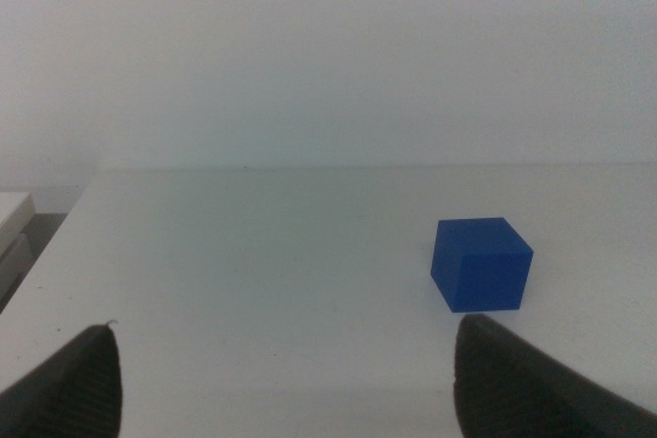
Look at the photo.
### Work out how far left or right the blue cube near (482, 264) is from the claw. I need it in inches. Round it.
I'd say 6 inches to the right.

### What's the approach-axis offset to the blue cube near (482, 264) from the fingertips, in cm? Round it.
Roughly 25 centimeters.

